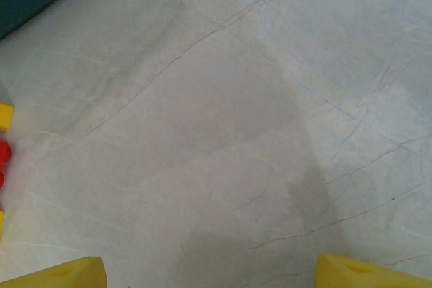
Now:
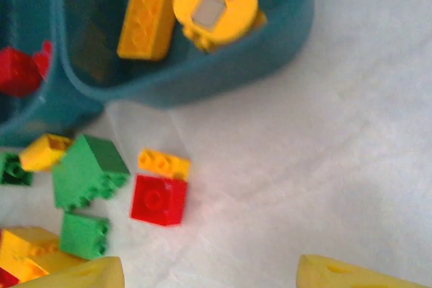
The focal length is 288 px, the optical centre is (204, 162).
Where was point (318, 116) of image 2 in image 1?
[134, 11]
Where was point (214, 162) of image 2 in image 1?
[36, 98]
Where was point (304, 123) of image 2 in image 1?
[121, 24]
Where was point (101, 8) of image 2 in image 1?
out of view
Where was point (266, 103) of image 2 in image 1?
[83, 13]
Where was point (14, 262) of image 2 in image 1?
out of view
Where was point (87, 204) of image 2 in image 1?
out of view
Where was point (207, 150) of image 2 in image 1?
[29, 86]
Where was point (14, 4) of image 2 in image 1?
out of view
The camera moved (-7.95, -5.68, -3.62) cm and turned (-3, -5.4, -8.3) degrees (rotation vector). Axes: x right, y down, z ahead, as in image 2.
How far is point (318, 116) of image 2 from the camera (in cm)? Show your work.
Same point in image 1: (134, 11)
Lens distortion: small
Corrected for the turn = (134, 11) rotated by (3, 5.4, 8.3) degrees = (184, -13)
Parallax in x = 184 − 318 = -134 px
Pixels from centre = 184 − 204 = -20 px
Depth = (focal length × move right − pixels from centre × move ahead) / parallax = (288 × (-7.95) − (-20) × (-3.62)) / (-134) = (-2289.6 − 72.4) / (-134) = -2362 / (-134) = 17.6 cm
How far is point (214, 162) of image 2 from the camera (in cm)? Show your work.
Same point in image 1: (36, 98)
Lens distortion: small
Corrected for the turn = (36, 98) rotated by (3, 5.4, 8.3) degrees = (80, 64)
Parallax in x = 80 − 214 = -134 px
Pixels from centre = 80 − 204 = -124 px
Depth = (focal length × move right − pixels from centre × move ahead) / parallax = (288 × (-7.95) − (-124) × (-3.62)) / (-134) = (-2289.6 − 448.88) / (-134) = -2738.48 / (-134) = 20.4 cm
